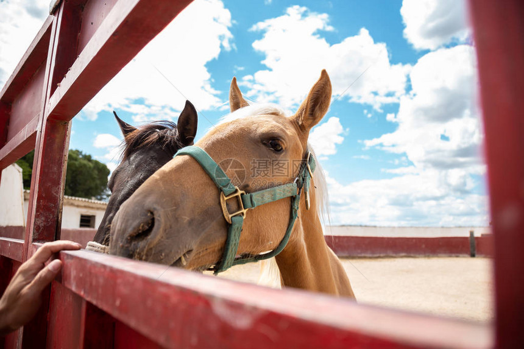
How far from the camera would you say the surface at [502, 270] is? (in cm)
31.3 cm
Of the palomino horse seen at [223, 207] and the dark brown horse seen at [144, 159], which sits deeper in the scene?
the dark brown horse
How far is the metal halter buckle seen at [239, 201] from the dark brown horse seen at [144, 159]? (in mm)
599 mm
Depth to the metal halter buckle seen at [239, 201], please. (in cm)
82.4 cm
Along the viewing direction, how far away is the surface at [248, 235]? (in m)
0.852 m
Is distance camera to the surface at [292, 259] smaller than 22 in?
no
